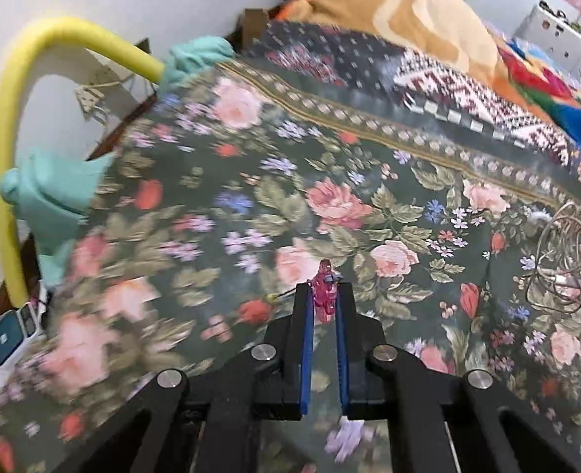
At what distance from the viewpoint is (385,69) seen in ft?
1.027

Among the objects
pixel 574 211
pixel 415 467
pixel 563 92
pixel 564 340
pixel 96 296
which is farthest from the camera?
pixel 563 92

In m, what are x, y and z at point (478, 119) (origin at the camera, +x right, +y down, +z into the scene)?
(0.215, -0.134, 0.287)

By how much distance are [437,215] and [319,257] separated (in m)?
0.119

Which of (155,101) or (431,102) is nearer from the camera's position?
(431,102)

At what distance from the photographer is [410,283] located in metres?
0.206

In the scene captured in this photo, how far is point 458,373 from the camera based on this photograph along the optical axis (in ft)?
0.611

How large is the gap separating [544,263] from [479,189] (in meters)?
0.109

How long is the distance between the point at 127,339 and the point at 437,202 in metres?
0.273

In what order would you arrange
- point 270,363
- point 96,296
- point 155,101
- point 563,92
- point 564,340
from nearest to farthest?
1. point 270,363
2. point 96,296
3. point 564,340
4. point 563,92
5. point 155,101

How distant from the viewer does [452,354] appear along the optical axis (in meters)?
0.168

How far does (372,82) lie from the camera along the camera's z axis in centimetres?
31.3

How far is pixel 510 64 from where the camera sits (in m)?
0.437

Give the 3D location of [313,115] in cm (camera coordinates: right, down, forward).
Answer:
(2.3, -12.7, 30.5)

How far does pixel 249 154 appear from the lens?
26.4 cm

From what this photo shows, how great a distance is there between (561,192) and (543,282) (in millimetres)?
131

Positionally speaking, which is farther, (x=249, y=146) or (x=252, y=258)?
(x=249, y=146)

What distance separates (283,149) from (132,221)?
0.147 m

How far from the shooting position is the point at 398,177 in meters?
0.278

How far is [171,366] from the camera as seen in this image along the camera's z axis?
159 millimetres

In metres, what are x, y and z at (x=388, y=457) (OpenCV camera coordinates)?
(0.049, 0.123, 0.131)

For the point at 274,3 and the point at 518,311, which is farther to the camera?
the point at 274,3

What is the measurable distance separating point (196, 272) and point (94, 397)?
0.370 ft
